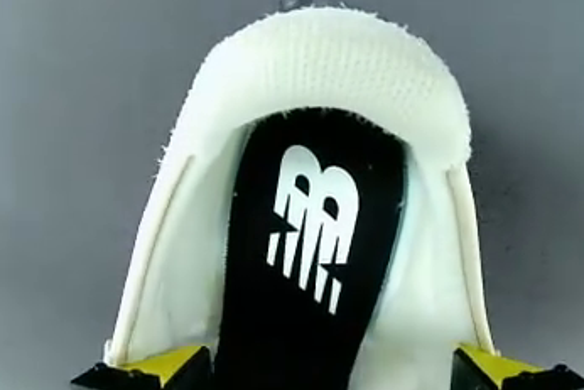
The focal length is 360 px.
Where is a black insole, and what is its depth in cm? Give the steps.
Location: (302, 358)
Edges: (224, 290), (370, 318)
Apparent size = sqrt((370 - 224)**2 + (318 - 290)**2) = 149 px
Actual size ~ 5.6 cm
Distance = focal length * actual size / apparent size = 360 * 5.6 / 149 = 13.5 cm
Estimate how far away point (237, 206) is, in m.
0.125
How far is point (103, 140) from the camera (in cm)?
14.8
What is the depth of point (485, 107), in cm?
15.7
